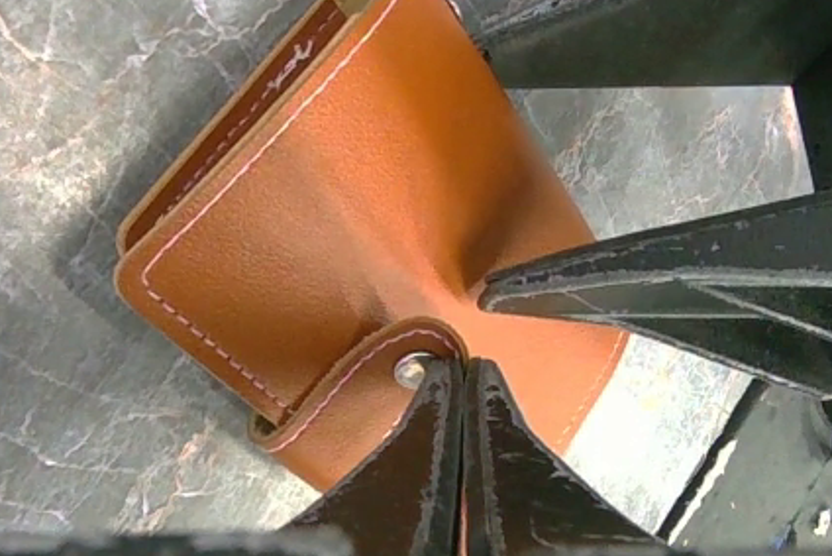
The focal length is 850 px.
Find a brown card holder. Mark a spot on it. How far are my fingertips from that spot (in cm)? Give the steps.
Where the fingertips would meet: pixel (463, 378), depth: about 14.9 cm
Brown card holder: pixel (365, 185), depth: about 14.1 cm
Forward = object depth - fingertip depth = 14.1 - 14.9 = -0.8 cm
Right of the fingertips: about -1.6 cm
Down from the fingertips: about -3.3 cm
Straight-line distance = sqrt(forward^2 + right^2 + down^2) = sqrt((-0.8)^2 + (-1.6)^2 + (-3.3)^2) = 3.8 cm
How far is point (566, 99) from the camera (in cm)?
20.0
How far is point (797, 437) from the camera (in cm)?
31.7
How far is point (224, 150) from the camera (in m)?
0.13
